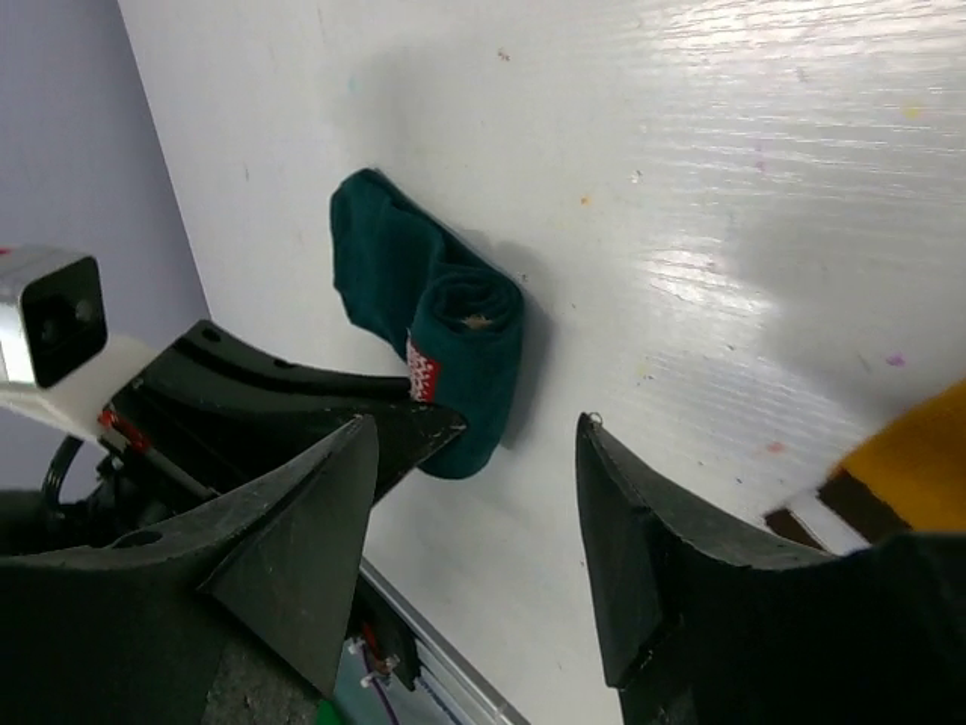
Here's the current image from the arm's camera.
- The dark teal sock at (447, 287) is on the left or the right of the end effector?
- Left.
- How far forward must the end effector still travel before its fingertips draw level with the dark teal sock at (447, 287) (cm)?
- 8.4 centimetres.
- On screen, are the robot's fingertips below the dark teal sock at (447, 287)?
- Yes.
